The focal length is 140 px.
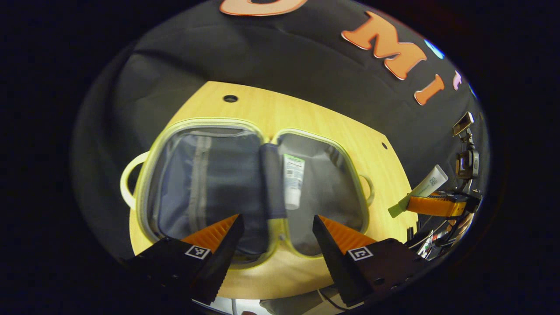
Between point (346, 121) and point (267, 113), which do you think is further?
point (346, 121)

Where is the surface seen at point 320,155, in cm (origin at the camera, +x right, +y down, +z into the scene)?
(12.1, -1.8, 39.4)

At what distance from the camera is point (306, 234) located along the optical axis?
262 millimetres

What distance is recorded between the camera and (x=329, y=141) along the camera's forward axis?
0.366 metres

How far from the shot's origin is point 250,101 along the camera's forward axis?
0.470m

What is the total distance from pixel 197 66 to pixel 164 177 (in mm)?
517

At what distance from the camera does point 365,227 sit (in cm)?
23.7

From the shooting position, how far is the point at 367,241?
2.93 inches

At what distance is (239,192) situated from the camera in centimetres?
23.4

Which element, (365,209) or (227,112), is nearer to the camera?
(365,209)

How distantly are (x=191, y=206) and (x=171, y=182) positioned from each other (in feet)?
0.214

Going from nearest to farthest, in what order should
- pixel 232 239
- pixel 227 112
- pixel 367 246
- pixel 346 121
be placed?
pixel 367 246 < pixel 232 239 < pixel 227 112 < pixel 346 121

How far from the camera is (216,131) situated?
0.925ft

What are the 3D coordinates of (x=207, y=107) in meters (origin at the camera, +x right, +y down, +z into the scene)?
(-0.232, -0.194, 0.382)

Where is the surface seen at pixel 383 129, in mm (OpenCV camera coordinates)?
(682, -234, 715)

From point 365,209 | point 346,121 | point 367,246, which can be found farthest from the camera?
point 346,121

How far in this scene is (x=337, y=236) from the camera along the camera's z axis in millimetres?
91

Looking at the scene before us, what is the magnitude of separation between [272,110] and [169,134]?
0.354m

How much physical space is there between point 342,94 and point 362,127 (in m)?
0.278

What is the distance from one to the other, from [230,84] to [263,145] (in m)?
0.456

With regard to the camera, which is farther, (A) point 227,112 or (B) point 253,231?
(A) point 227,112

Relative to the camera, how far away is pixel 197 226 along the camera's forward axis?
0.176 m

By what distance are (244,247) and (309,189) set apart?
21.5cm
